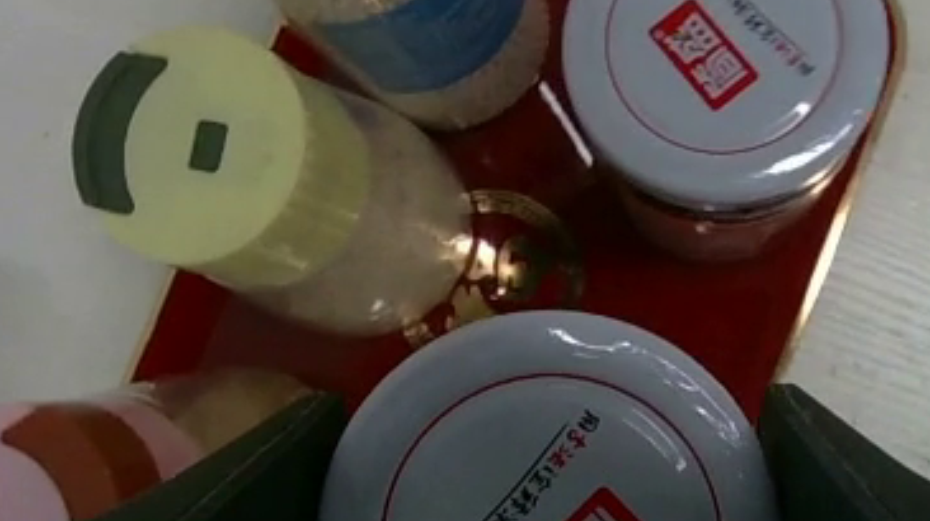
true width of the yellow-green cap ... 0.056 m
estimated 3D distance, the yellow-green cap at <217, 161> to the red tray at <557, 242> ... 0.118 m
camera-to-red tray distance ... 0.286 m
viewer distance to the yellow-green cap ... 0.186 m
